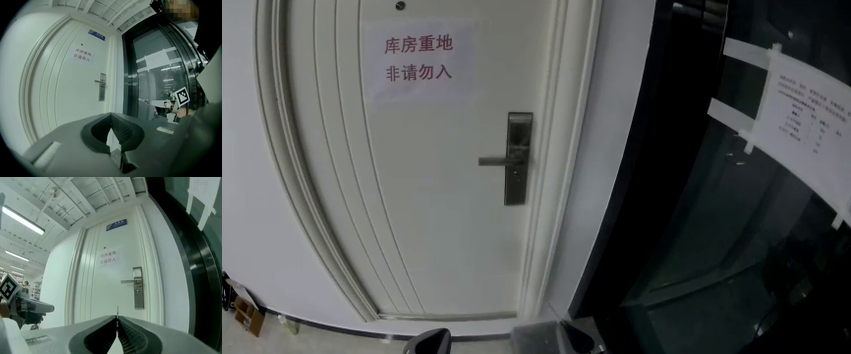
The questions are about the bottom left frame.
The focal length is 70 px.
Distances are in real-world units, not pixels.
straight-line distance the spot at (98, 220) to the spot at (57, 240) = 170.5 centimetres
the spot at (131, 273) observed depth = 60.6 centimetres
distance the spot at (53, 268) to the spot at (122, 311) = 159.9 centimetres
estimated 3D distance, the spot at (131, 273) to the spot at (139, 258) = 14.8 centimetres
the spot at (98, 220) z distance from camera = 120.1 centimetres
